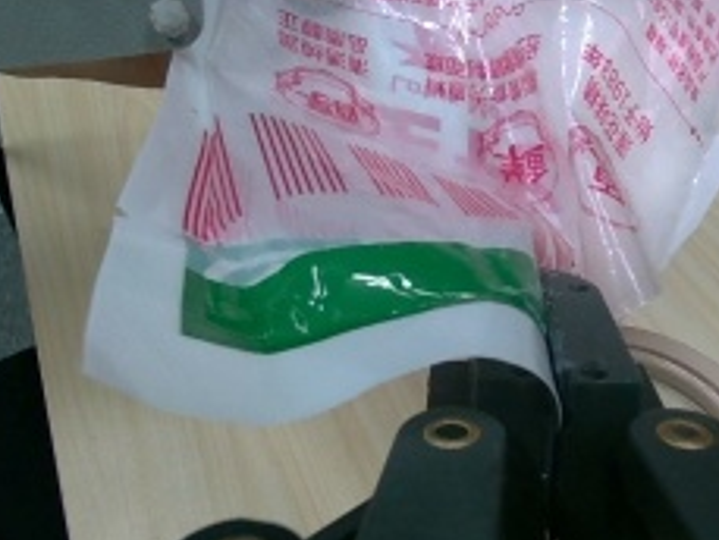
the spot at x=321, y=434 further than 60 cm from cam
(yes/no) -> no
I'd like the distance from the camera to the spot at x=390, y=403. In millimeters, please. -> 261 mm.
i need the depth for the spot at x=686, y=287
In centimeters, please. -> About 26.9 cm from the camera.
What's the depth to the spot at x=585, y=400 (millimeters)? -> Close to 77 mm.
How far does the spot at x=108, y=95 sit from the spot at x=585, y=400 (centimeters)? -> About 38.8 cm.
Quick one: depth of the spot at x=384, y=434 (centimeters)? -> The camera is 25.4 cm from the spot at x=384, y=434.
